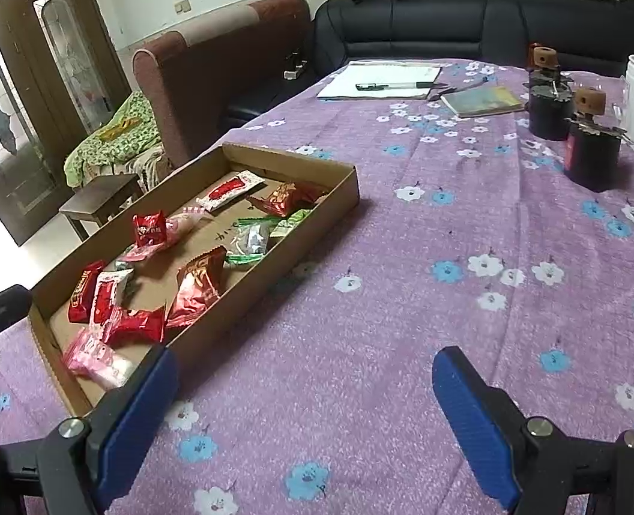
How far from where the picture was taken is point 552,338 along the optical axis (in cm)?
19.9

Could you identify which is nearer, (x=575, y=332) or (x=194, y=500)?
(x=194, y=500)

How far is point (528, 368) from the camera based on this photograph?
0.623 feet

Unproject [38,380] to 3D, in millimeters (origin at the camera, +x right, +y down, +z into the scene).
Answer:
(-246, 112, 246)

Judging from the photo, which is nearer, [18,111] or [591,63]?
[591,63]

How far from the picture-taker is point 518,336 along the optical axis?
208mm

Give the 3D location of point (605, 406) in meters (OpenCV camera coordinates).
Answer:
(0.170, 0.088, 0.154)

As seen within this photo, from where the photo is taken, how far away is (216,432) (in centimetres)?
20.2

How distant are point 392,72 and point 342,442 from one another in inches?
24.85

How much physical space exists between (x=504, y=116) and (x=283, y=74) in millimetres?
1348

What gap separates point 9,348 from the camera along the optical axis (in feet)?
0.92

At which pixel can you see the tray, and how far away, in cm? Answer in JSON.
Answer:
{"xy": [248, 301], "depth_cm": 26.5}

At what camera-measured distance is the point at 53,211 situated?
252.8 cm

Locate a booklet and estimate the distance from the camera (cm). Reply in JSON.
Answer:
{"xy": [483, 100], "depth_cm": 46.1}

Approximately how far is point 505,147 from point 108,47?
352.4cm

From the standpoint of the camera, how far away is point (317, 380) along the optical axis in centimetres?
22.0

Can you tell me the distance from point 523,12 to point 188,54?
131.6 centimetres

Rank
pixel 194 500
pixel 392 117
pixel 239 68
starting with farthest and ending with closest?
1. pixel 239 68
2. pixel 392 117
3. pixel 194 500

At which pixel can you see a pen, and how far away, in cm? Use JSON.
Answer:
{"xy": [396, 86], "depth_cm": 56.0}

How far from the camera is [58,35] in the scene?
6.973 feet
